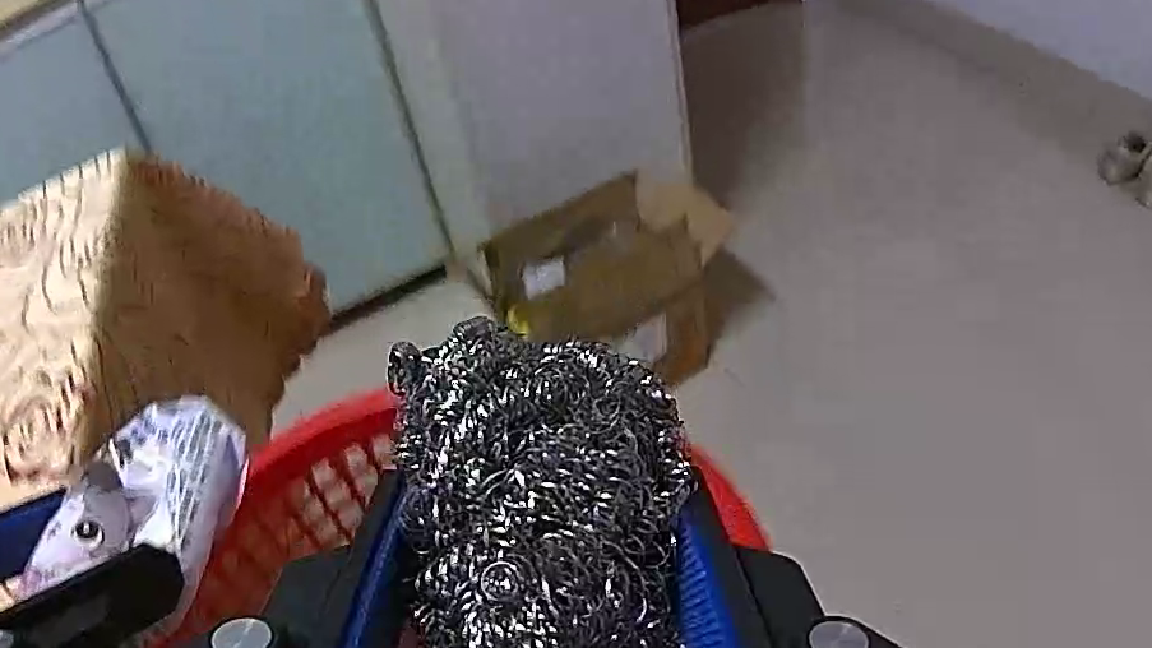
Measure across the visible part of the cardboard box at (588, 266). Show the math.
Real span ≈ 30.1 cm
Edges: (484, 248), (704, 287)
Span in pixels = √((704 - 484)² + (287 - 248)²) = 223 px
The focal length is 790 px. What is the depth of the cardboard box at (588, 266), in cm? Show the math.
Distance from the camera = focal length · real span / span in pixels = 790 · 30.1 / 223 = 106.6 cm
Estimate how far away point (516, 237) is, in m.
1.064
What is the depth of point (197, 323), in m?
0.515
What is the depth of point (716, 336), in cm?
119.3
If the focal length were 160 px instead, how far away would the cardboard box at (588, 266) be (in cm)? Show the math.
Distance from the camera = focal length · real span / span in pixels = 160 · 30.1 / 223 = 21.6 cm
